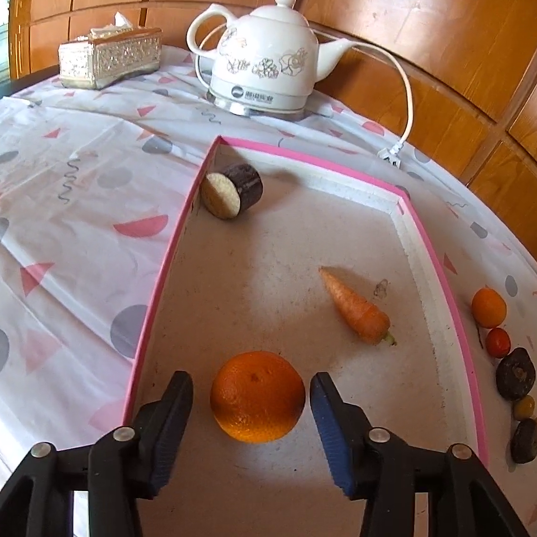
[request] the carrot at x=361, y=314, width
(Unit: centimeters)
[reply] 1.7 centimeters
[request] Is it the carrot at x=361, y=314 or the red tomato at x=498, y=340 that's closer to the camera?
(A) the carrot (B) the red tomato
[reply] A
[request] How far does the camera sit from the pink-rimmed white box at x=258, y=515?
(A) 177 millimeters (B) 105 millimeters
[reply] B
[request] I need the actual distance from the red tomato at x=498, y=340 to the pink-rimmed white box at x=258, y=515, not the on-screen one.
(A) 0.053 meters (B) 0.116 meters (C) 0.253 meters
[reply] C
